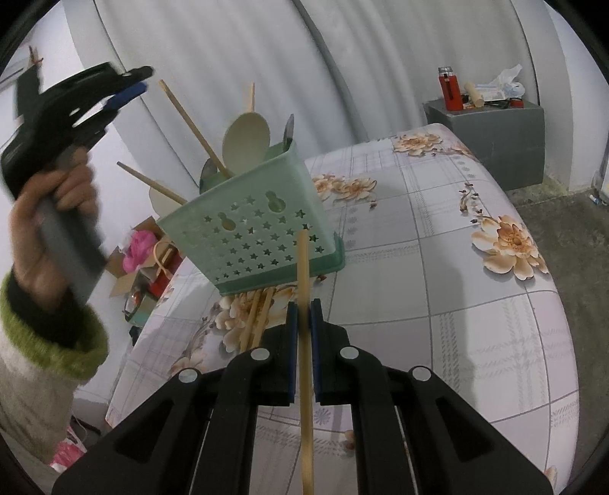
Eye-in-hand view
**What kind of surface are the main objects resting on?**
A table with a floral-patterned covering

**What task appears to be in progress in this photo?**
Handling chopsticks with a gripper

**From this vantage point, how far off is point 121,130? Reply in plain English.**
That's 82.1 centimeters.

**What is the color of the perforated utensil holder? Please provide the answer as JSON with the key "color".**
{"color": "light green"}

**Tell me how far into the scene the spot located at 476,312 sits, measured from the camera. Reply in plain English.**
I'd estimate 15.2 centimeters.

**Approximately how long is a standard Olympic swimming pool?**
A standard Olympic swimming pool is 50 metres long.

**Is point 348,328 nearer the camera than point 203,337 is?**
yes

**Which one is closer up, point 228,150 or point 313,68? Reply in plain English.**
Point 228,150, it seems.

